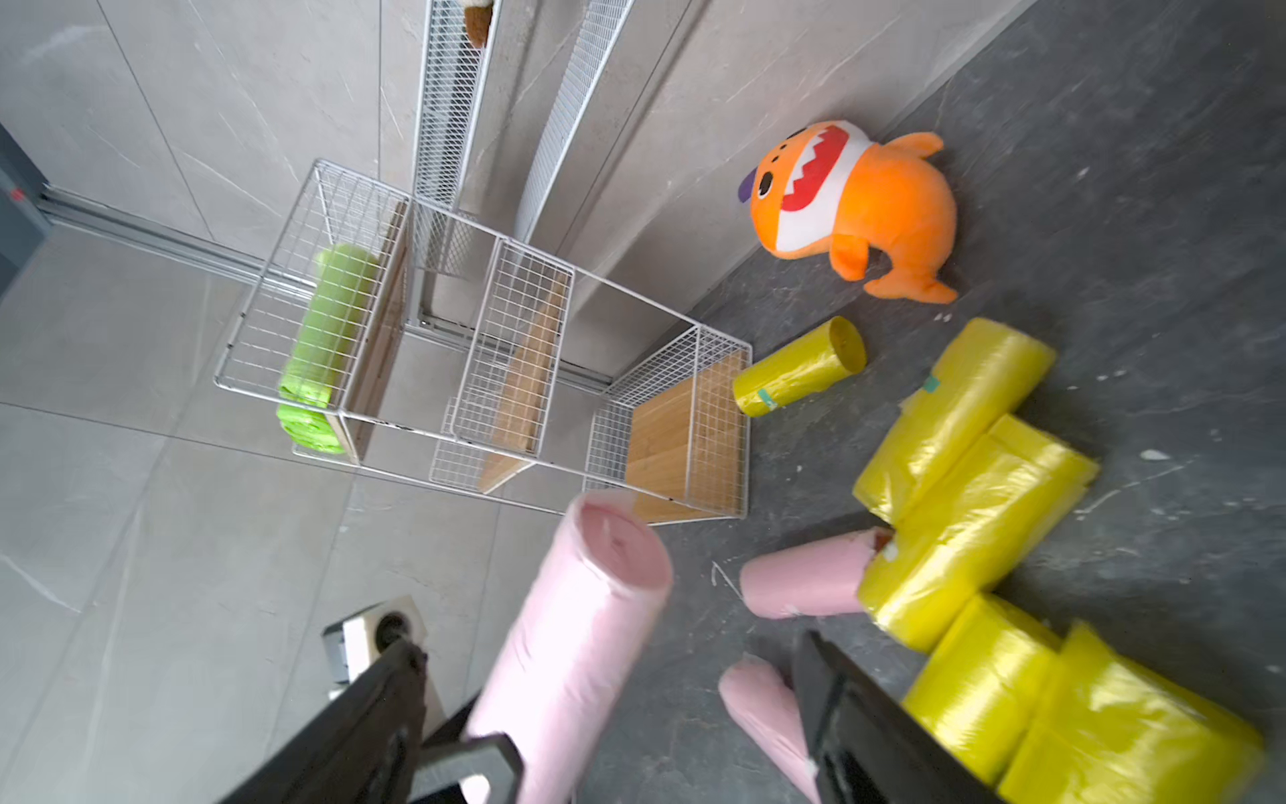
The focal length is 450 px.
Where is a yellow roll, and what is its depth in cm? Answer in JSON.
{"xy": [824, 356], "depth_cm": 39.9}
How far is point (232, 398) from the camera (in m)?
0.72
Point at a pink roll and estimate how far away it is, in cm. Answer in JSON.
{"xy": [538, 718], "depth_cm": 16.2}
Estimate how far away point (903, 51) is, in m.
0.41
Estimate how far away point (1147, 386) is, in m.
0.24
